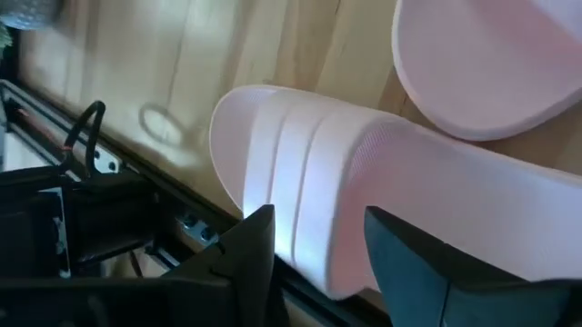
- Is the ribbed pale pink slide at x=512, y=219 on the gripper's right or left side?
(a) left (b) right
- b
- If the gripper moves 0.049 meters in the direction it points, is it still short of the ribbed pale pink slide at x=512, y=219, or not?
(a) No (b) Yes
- a
